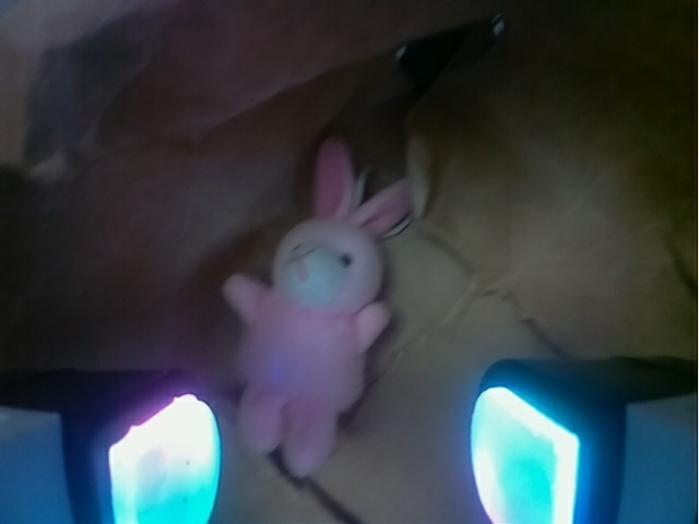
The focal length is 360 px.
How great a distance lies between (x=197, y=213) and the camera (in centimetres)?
12.1

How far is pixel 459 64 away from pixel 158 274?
0.457 feet

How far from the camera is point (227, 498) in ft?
0.45

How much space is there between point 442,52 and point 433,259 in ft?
0.27

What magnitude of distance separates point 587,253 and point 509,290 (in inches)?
1.31

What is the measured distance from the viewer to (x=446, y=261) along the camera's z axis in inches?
5.54

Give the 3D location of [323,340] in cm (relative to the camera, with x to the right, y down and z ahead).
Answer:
(-0.3, 2.4, 11.6)

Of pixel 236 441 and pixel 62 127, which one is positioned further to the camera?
pixel 236 441

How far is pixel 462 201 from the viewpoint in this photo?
0.466 ft

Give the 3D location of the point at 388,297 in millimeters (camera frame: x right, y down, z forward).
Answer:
(22, 12, 142)

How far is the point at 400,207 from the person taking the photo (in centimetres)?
13.6

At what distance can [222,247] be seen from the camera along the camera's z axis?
13.2 centimetres

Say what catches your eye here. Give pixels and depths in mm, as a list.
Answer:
- pink bunny [311, 340]: 116 mm

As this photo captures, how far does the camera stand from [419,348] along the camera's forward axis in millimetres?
139

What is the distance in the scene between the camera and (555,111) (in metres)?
0.13

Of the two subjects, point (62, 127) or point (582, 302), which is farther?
point (582, 302)

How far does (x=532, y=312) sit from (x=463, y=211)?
0.153ft
